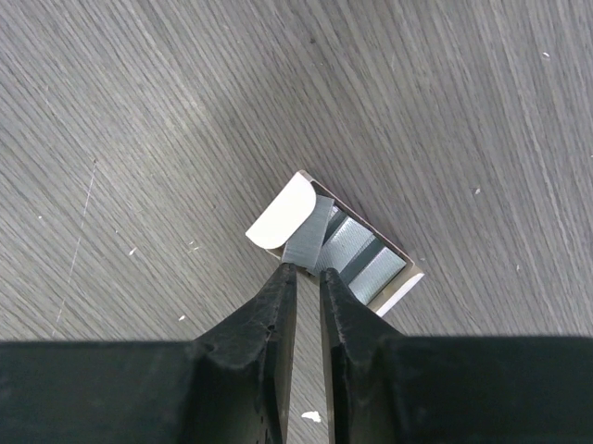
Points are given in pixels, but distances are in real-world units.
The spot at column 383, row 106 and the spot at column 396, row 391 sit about 123mm from each other.
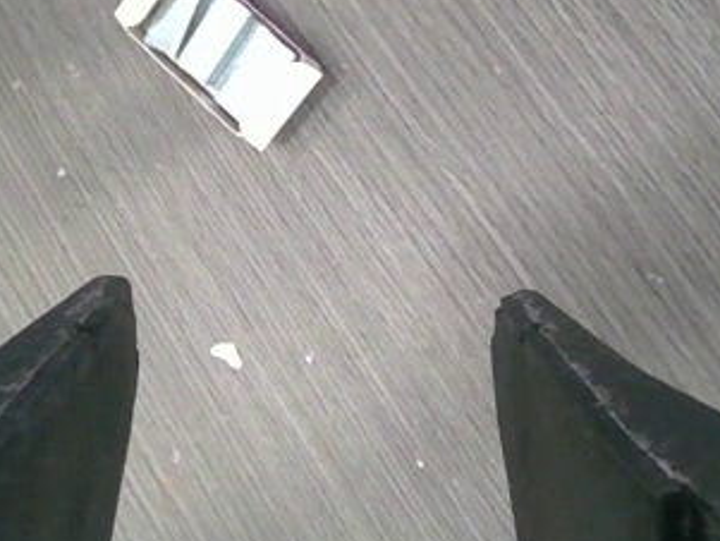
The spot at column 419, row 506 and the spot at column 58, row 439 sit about 214mm from each other.
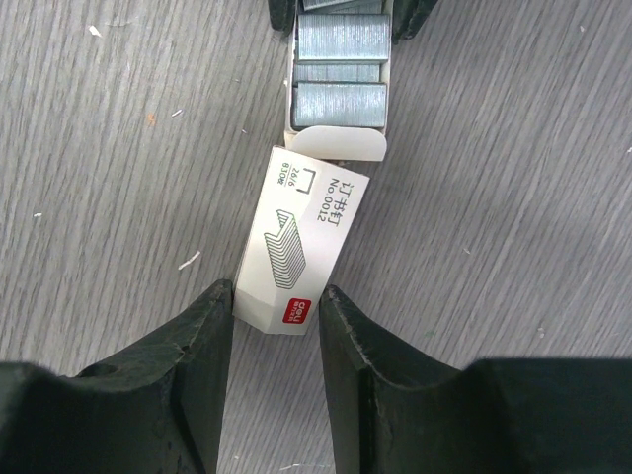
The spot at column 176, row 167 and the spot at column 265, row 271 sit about 45mm from each other.
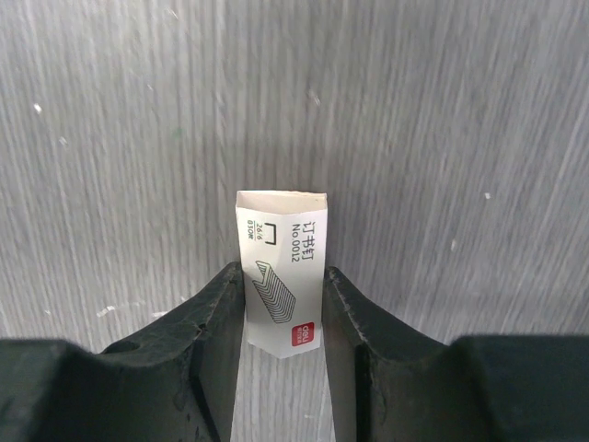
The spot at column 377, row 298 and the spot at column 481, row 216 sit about 50mm from each other.
